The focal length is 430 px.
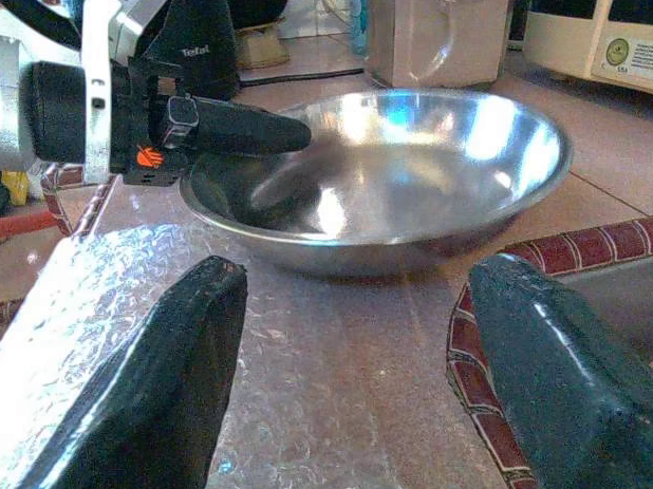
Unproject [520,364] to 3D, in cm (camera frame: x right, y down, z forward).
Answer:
(3.6, 2.3, 7.9)

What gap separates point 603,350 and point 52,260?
0.245m

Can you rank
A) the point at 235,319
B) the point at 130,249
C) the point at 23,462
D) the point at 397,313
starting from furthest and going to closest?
the point at 130,249, the point at 397,313, the point at 23,462, the point at 235,319

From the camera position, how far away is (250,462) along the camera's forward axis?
0.401ft

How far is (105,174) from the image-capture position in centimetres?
20.9

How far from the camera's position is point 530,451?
76 millimetres

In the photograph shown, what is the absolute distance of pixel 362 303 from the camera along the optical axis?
0.174 metres

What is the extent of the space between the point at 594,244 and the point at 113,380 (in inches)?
8.36

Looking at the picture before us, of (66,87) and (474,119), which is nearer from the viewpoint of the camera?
(66,87)

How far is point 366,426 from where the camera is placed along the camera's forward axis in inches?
5.09

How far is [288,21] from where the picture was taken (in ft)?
2.599

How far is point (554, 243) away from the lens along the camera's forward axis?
0.656 feet

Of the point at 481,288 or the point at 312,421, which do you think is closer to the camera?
the point at 481,288

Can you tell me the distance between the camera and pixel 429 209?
22.9 cm

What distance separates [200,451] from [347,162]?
0.739 feet

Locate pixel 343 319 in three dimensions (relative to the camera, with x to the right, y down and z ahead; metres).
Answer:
(0.007, 0.030, 0.167)

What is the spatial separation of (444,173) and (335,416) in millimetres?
165

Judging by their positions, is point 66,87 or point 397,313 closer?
point 397,313

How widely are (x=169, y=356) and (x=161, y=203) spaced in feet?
0.719

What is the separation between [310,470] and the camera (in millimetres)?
119

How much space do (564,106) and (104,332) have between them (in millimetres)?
379

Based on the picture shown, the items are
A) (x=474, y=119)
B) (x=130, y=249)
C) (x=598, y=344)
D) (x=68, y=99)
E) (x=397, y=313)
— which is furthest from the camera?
(x=474, y=119)

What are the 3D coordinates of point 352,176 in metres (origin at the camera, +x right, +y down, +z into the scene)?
(0.016, -0.042, 0.262)
